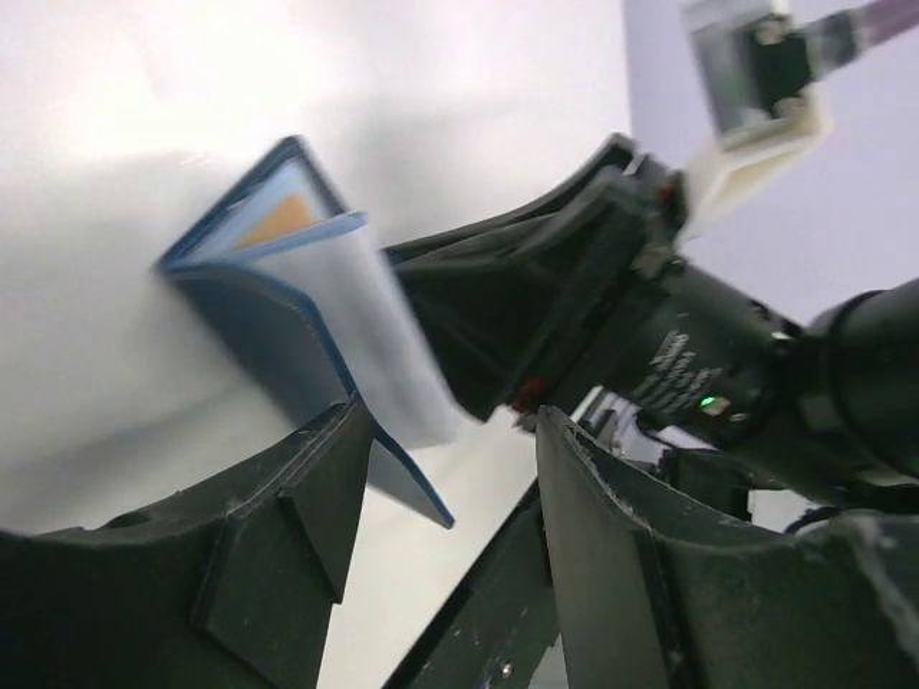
[request] how far left-right is the blue cover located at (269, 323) relative to the hand
[A] 6.0 cm to the right
[B] 6.0 cm to the left
[reply] [B]
[request] how much further forward from the gripper tips to the blue cover
[A] 0.5 cm
[B] 2.0 cm
[C] 1.0 cm
[D] 4.0 cm
[reply] [D]
